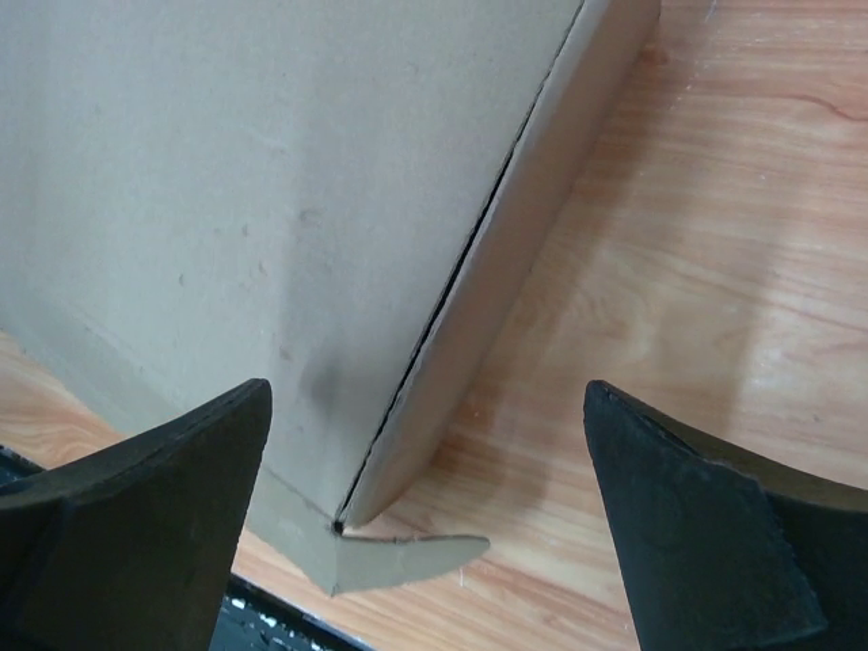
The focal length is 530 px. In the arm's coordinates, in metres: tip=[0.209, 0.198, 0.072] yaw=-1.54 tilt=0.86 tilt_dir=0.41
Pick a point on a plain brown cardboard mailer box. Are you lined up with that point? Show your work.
Plain brown cardboard mailer box: at (610, 30)
Where the gripper would land if it went straight down: (407, 391)
Error right in the picture ≈ 0.051 m
Error up in the picture ≈ 0.094 m
Picture right, in the arm's axes = (cos(yaw), sin(yaw)) = (cos(-1.54), sin(-1.54)) = (0.031, -1.000)
Picture up, in the arm's axes = (-sin(yaw), cos(yaw)) = (1.000, 0.031)
Move = error right × picture right + error up × picture up = 0.051 × (0.031, -1.000) + 0.094 × (1.000, 0.031) = (0.096, -0.048) m
Goal = tip + move = (0.209, 0.198) + (0.096, -0.048) = (0.305, 0.150) m
Distance to move = √(0.096² + (-0.048)²) = 0.107 m
Lined up (within 0.02 m)? 0.107 ≥ 0.02, so no
